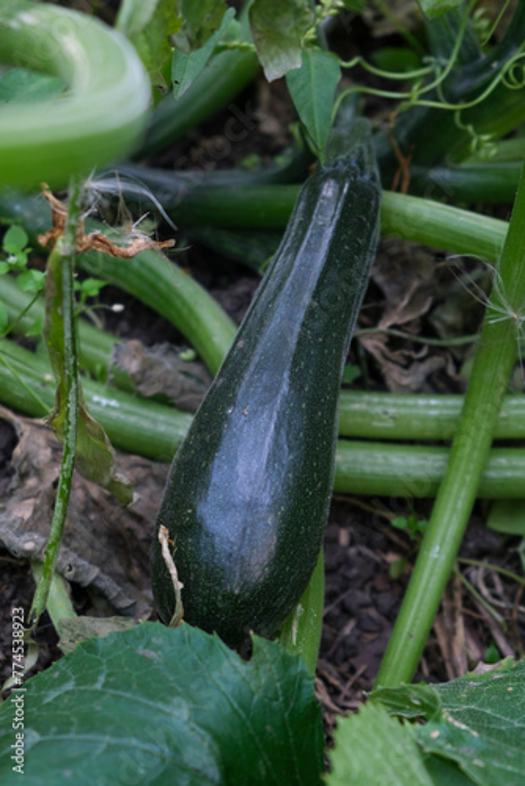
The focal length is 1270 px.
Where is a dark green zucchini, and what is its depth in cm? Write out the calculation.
Location: (275, 418)
Opposite edges: (209, 631), (360, 121)
Size in the image = sqrt((360 - 209)^2 + (631 - 121)^2) = 532 px
Actual size ≈ 22.0 cm
Depth = focal length * actual size / size in the image = 1270 * 22.0 / 532 = 52.5 cm
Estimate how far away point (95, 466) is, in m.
0.536
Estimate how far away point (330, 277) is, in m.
0.564
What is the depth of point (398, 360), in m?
0.685
